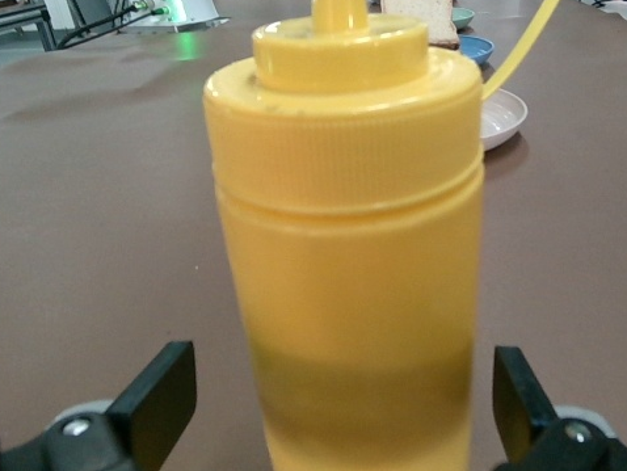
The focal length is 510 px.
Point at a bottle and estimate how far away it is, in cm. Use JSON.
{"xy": [346, 222], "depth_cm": 9.9}
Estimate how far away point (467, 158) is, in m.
0.111
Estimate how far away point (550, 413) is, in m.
0.114
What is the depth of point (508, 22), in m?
1.061
